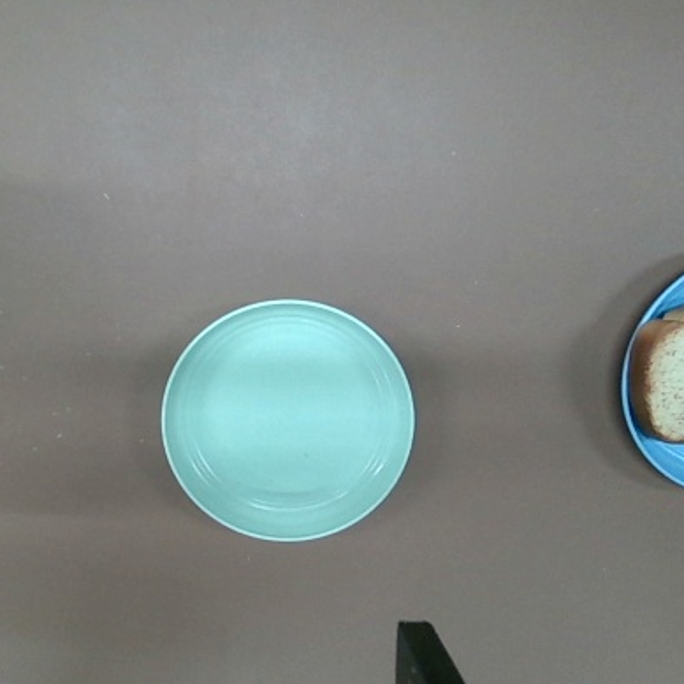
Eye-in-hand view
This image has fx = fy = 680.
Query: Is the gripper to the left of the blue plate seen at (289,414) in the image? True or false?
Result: true
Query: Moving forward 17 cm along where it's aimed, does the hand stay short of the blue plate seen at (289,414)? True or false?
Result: true
